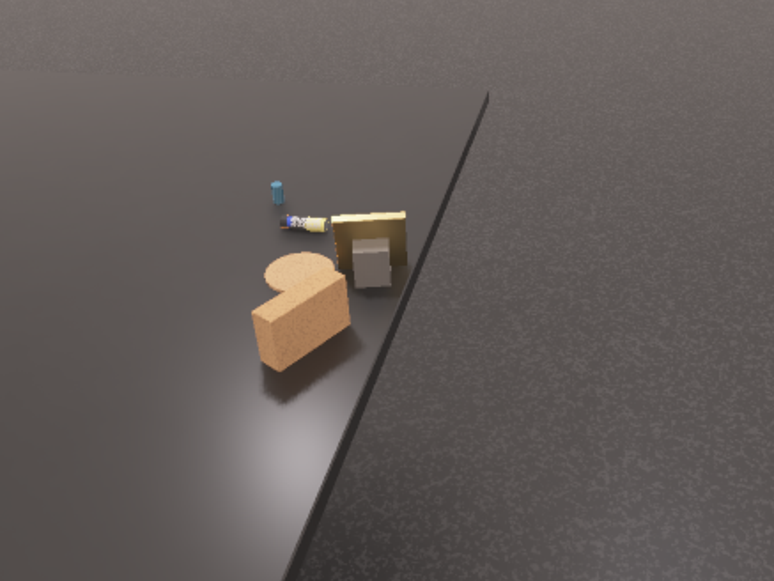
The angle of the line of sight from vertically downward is 55 deg.
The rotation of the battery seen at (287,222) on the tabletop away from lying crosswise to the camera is 14 deg.
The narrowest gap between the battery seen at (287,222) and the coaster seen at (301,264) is 5.5 centimeters.
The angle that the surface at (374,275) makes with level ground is 90 deg.
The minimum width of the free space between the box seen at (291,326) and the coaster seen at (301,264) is 5.8 centimeters.
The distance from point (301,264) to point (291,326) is 19.5 centimeters.
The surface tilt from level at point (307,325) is 90 deg.
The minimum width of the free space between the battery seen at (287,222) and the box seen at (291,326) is 18.8 centimeters.
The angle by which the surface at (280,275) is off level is 0 deg.
